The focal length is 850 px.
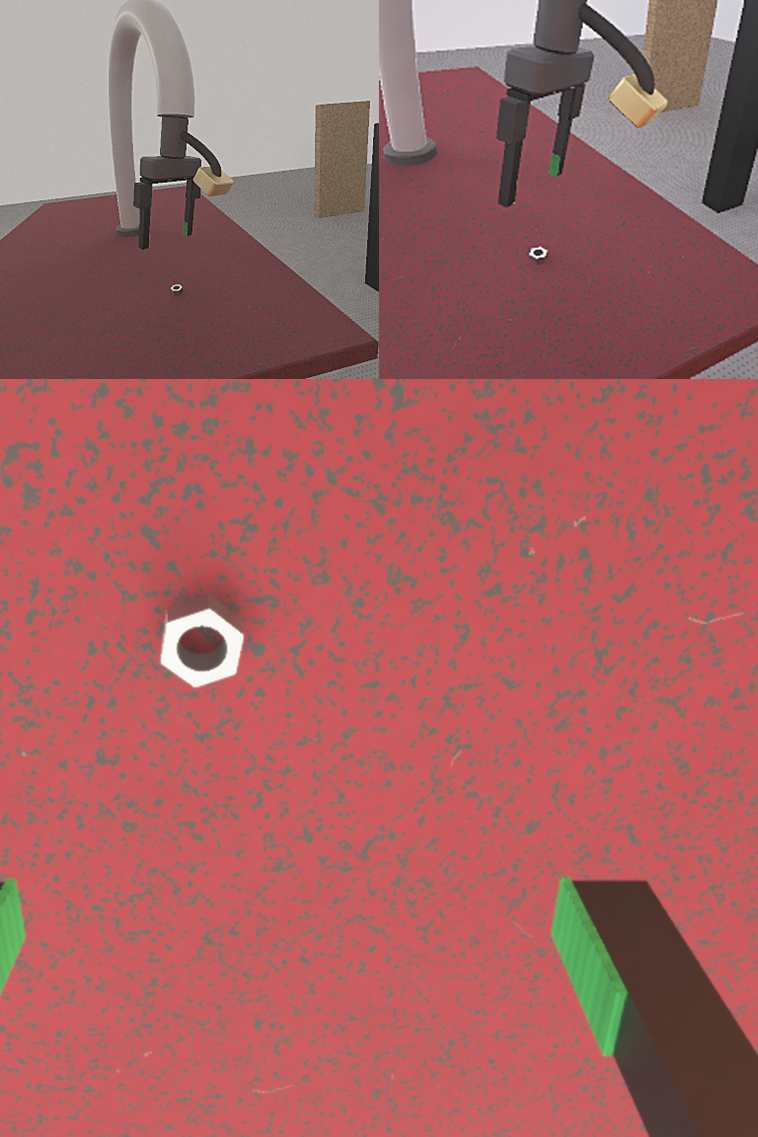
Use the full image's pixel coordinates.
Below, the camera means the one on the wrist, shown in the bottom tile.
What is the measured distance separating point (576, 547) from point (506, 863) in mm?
109

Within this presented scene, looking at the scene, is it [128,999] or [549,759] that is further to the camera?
[128,999]

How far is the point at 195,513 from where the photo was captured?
0.669ft

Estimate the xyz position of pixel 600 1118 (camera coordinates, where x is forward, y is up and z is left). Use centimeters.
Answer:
(38.8, -16.0, -9.8)

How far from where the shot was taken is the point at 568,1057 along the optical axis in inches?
14.06

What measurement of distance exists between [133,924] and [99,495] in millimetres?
139

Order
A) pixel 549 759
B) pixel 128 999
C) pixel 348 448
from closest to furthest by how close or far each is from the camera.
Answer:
pixel 348 448
pixel 549 759
pixel 128 999

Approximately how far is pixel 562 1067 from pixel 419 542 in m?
0.241

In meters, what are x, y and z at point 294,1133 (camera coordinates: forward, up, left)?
(0.352, -0.156, 0.035)

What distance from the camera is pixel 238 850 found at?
0.264m

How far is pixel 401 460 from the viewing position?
207mm

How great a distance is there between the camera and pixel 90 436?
0.621 ft

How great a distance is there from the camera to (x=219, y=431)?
0.195 metres

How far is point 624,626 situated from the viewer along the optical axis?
0.247 meters

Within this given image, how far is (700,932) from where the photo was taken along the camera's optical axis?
32.8 cm

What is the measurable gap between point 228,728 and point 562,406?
0.391 ft

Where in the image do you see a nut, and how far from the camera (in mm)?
(208, 662), 220 mm

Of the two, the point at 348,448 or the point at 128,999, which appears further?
the point at 128,999
